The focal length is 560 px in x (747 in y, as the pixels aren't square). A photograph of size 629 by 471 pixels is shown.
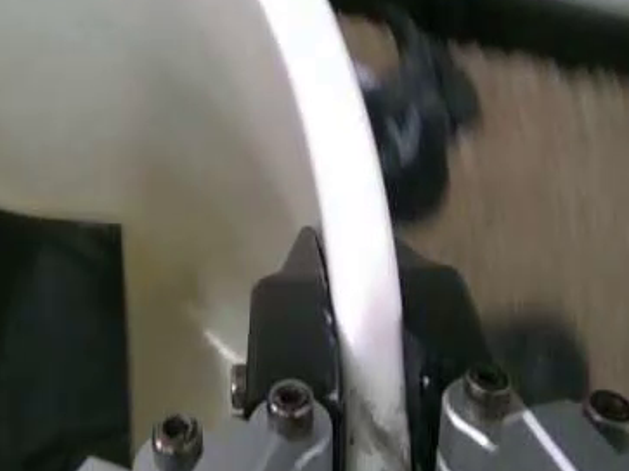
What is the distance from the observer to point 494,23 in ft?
1.185

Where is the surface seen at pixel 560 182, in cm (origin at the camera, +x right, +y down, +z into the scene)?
(15.1, -2.4, 35.7)

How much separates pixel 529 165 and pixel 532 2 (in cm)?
7.3

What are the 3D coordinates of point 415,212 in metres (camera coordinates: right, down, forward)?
(0.063, -0.011, 0.365)

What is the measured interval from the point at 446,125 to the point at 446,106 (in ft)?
0.033

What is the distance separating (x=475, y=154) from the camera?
0.368m

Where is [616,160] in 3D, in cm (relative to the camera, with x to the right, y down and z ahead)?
(18.4, -3.4, 35.6)

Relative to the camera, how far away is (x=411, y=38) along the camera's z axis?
0.390m

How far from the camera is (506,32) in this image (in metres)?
0.363

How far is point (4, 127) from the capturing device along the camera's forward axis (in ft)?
0.697

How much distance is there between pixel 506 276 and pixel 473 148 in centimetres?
6.6

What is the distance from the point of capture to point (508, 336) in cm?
33.7

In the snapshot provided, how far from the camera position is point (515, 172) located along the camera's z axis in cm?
36.2

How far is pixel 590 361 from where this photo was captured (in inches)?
12.93

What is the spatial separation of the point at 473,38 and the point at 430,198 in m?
0.084

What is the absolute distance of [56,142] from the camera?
0.215m
